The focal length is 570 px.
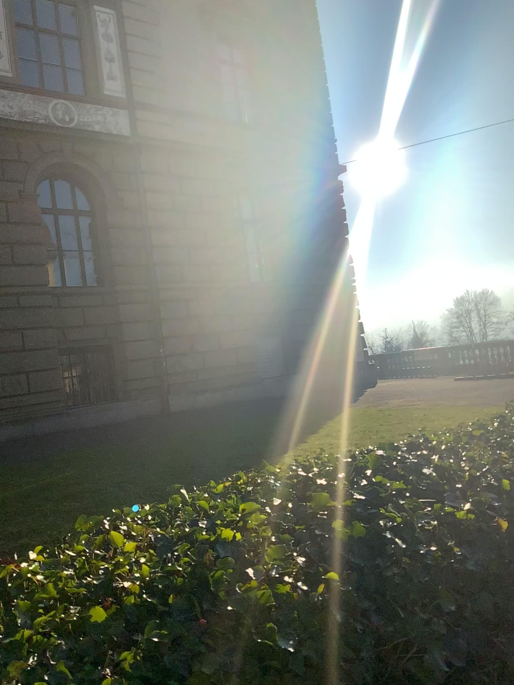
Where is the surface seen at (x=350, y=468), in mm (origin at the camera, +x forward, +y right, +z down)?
(1938, 324, 455)

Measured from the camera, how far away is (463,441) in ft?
7.03

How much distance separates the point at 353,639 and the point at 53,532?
10.5ft

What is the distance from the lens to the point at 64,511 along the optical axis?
14.2ft

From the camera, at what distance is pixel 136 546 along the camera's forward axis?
4.56 ft

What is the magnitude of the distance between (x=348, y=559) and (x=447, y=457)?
0.79 metres

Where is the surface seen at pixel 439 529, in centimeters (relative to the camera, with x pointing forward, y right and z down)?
(148, 48, 51)

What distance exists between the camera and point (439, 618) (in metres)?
1.22

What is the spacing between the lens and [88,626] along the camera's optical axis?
103cm

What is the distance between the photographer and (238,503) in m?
1.68

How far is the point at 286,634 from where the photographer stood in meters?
1.10

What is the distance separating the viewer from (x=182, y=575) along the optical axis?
1.21 metres

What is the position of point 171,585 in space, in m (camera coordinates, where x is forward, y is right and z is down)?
(1.17, -0.17, 0.52)

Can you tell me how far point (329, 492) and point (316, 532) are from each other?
9.7 inches

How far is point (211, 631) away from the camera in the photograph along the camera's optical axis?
3.48 feet
